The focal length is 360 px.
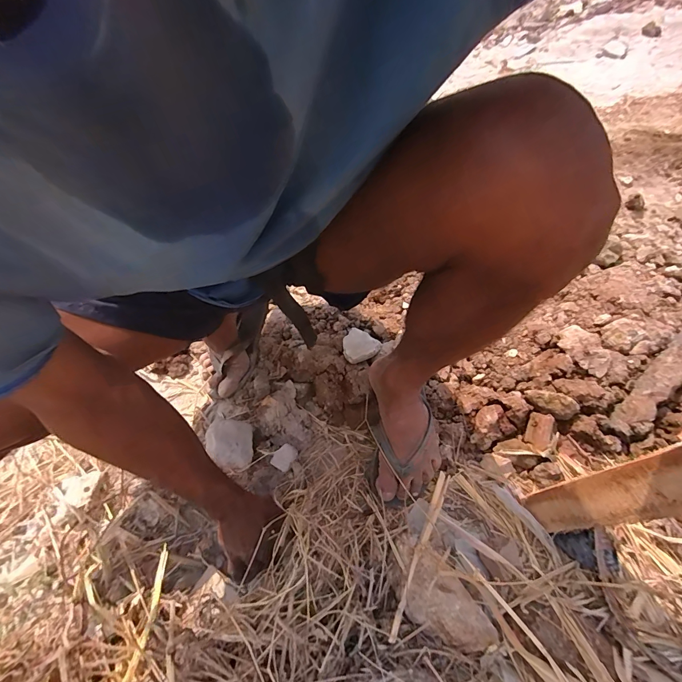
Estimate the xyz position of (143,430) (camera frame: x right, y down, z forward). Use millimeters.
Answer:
(-201, 93, 376)

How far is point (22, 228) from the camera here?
0.20m

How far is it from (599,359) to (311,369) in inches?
19.58

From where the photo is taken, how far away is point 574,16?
1298mm

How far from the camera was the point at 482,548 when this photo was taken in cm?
49.5

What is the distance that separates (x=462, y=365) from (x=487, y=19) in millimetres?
545

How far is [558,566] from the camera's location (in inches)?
20.29

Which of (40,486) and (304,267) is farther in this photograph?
(40,486)

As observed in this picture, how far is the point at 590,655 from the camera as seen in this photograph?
38.8cm

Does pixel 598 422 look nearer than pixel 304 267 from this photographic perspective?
No

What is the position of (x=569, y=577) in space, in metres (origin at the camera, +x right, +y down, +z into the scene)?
(0.314, 0.326, 0.486)

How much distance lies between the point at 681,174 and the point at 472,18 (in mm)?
1064

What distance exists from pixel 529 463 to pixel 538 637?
0.745 ft

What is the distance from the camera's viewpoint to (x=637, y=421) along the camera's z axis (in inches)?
21.47

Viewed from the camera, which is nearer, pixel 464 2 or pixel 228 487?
pixel 464 2

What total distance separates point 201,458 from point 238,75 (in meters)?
0.41

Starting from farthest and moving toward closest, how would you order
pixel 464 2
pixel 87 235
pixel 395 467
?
pixel 395 467
pixel 87 235
pixel 464 2

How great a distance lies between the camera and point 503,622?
42.9cm

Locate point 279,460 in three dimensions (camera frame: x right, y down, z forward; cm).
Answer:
(-10.0, 19.8, 59.8)

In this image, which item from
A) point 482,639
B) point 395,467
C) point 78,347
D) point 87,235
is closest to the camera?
point 87,235

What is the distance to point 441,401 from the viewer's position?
0.62m

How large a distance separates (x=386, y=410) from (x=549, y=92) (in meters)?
0.44

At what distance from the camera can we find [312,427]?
64.4 centimetres
